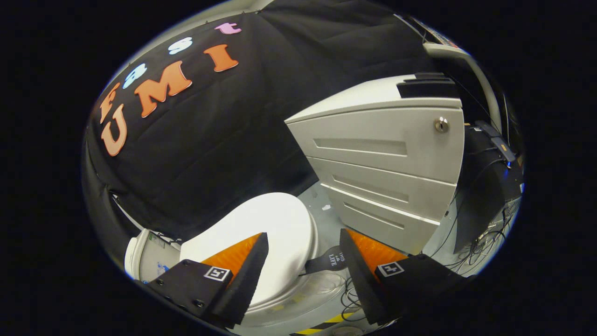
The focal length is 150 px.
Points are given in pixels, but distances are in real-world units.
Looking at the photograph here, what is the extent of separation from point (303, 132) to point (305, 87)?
98.6 centimetres

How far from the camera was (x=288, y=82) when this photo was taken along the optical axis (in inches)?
40.82

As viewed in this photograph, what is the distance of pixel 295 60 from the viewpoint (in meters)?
0.965

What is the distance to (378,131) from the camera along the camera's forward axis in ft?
0.773

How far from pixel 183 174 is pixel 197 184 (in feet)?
0.457

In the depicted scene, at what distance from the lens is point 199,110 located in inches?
29.53

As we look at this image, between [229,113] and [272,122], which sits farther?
[272,122]

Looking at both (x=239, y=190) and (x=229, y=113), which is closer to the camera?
(x=229, y=113)

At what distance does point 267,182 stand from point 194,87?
3.553 feet

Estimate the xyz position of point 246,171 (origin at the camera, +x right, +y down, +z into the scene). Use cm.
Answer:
(-44.2, 0.8, 112.7)

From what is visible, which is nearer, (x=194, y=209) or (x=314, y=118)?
(x=314, y=118)

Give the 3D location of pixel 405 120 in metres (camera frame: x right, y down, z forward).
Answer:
(0.155, -0.087, 0.175)

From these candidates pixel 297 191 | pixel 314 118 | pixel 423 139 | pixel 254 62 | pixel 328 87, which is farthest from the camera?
pixel 297 191

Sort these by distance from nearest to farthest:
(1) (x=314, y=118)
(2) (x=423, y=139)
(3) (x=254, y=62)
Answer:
(2) (x=423, y=139)
(1) (x=314, y=118)
(3) (x=254, y=62)

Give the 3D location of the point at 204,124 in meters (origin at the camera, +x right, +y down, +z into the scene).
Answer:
(-0.667, -0.355, 0.807)

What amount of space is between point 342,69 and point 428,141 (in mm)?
1135

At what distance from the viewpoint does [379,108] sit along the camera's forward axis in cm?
19.8

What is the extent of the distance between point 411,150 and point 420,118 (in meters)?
0.072

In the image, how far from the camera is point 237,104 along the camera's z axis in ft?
2.940

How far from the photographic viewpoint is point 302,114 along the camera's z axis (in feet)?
1.281

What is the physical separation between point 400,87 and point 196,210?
1376 millimetres

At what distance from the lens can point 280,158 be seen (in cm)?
126.9

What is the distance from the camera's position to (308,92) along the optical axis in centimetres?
115.4
